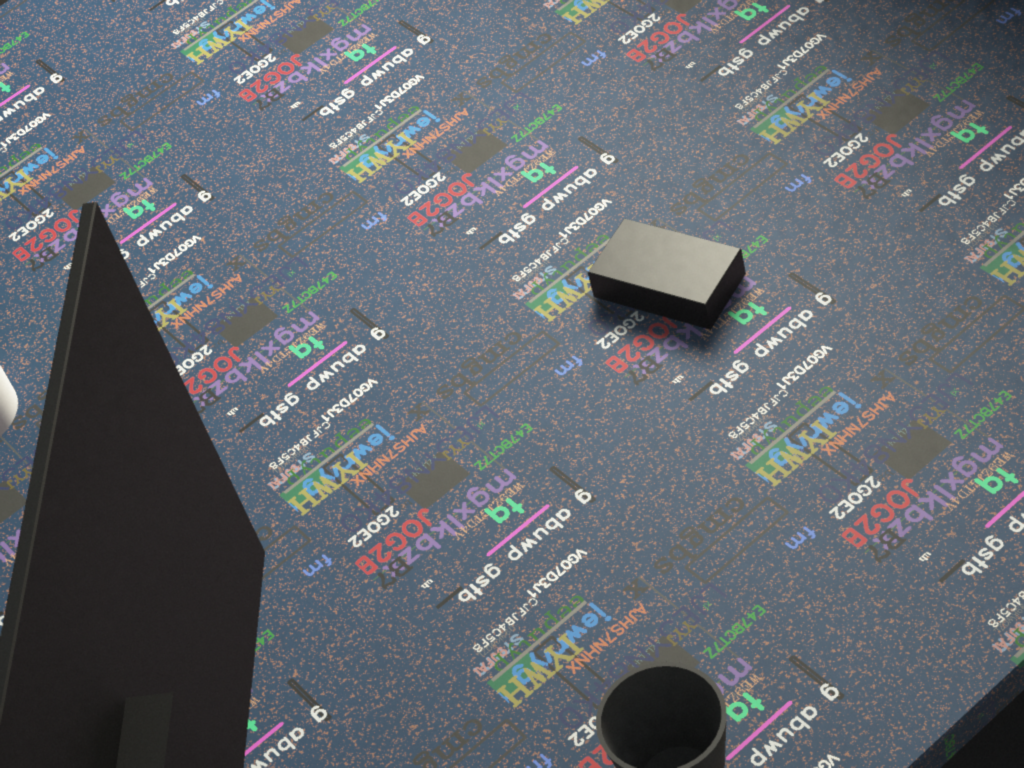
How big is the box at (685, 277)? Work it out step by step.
Actual span: about 10.1 cm
Edges: (600, 254), (734, 291)
Span in the image = sqrt((734 - 600)^2 + (291 - 254)^2) = 139 px
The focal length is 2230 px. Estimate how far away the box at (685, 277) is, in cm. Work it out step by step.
Depth = focal length * actual span / span in the image = 2230 * 10.1 / 139 = 162.0 cm
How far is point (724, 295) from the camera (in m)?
1.59
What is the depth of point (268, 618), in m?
1.50
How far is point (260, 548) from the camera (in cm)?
141.0
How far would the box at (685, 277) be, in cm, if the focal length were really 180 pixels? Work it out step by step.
Depth = focal length * actual span / span in the image = 180 * 10.1 / 139 = 13.1 cm
